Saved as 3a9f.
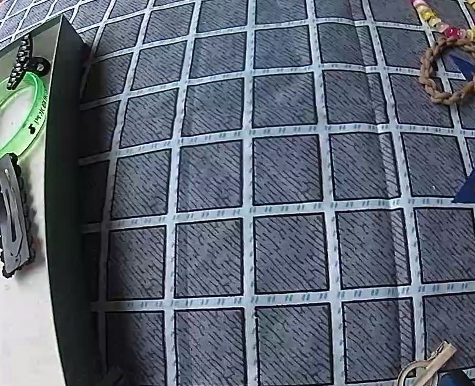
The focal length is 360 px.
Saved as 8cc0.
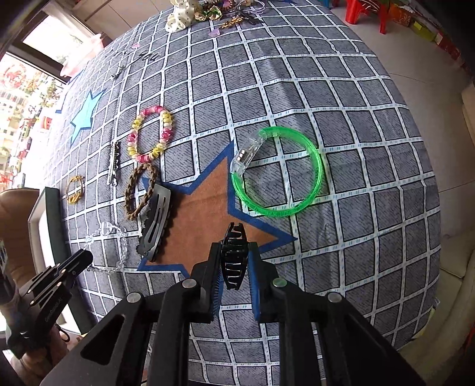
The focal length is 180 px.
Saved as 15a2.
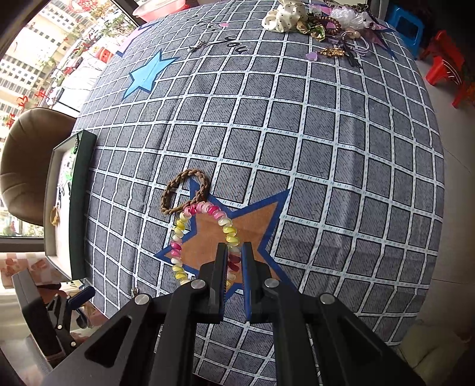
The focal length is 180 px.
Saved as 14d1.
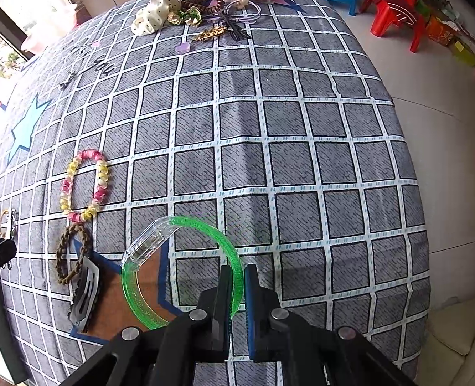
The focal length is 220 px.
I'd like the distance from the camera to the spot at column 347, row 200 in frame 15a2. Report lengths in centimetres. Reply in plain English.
It's roughly 15.5 cm from the lens.

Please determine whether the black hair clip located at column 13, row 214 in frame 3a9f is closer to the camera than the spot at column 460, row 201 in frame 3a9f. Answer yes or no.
no

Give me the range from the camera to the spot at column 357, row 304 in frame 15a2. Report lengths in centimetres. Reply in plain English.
Looks like 13.9 cm.

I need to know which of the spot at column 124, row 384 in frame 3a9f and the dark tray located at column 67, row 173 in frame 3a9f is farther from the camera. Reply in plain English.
The farther one is the dark tray located at column 67, row 173 in frame 3a9f.

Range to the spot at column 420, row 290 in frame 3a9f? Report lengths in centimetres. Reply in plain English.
Somewhere near 14.8 cm.

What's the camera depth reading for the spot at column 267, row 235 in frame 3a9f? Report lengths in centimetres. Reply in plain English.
The spot at column 267, row 235 in frame 3a9f sits about 17.2 cm away.

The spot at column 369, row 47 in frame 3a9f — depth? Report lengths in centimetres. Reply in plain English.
Around 20.5 cm.

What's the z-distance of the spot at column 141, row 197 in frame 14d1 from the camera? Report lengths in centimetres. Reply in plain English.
I'd say 17.1 cm.

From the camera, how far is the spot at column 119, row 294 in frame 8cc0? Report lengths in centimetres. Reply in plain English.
About 18.6 cm from the camera.

